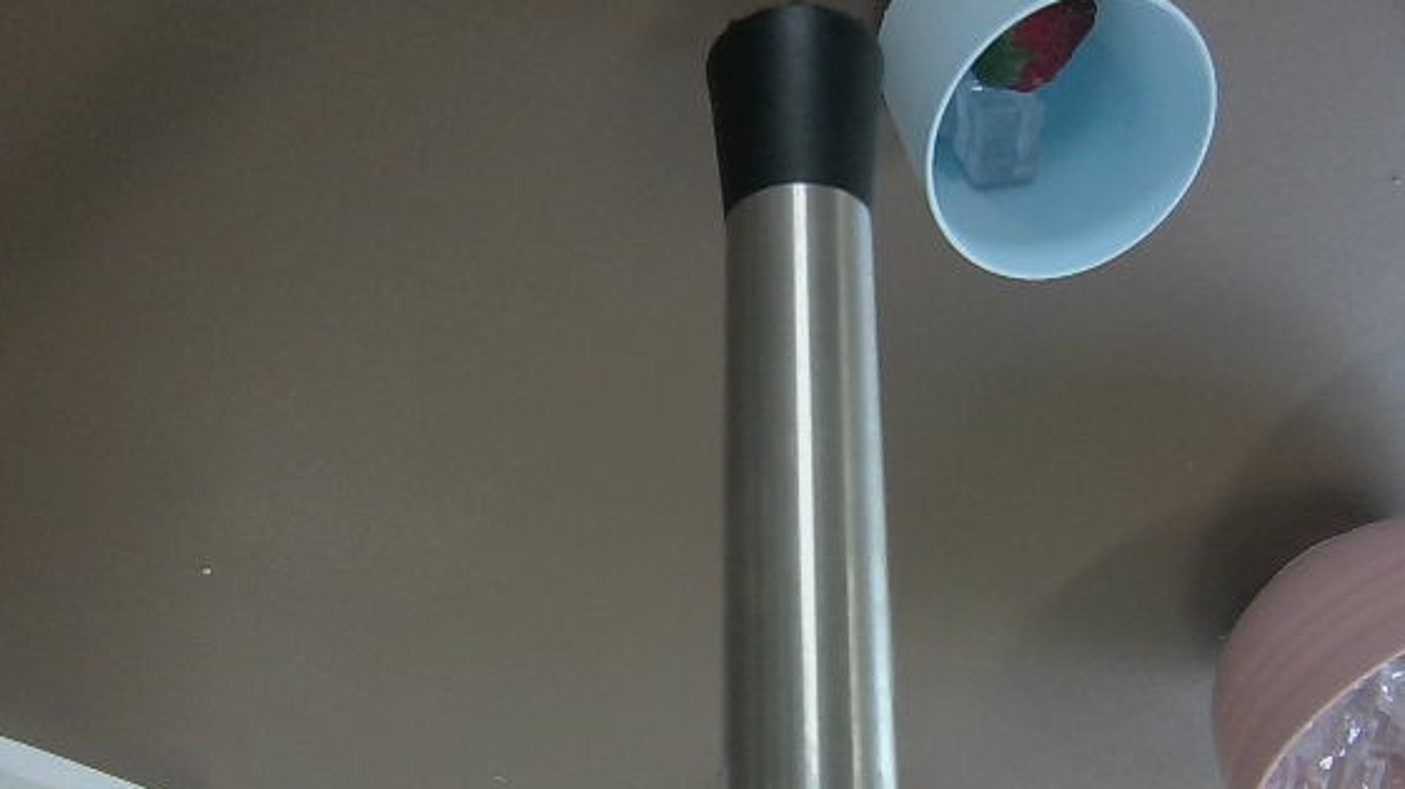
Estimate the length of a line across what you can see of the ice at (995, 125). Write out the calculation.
Actual span: about 2.8 cm
Edges: (986, 185), (1001, 91)
Span in pixels = sqrt((1001 - 986)^2 + (185 - 91)^2) = 95 px
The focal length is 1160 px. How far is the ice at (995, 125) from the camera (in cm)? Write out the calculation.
Distance from the camera = focal length * actual span / span in pixels = 1160 * 2.8 / 95 = 34.2 cm
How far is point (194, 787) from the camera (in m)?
0.496
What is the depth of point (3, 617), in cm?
42.4
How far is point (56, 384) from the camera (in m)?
0.372
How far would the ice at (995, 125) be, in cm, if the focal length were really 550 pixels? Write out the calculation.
Distance from the camera = focal length * actual span / span in pixels = 550 * 2.8 / 95 = 16.2 cm
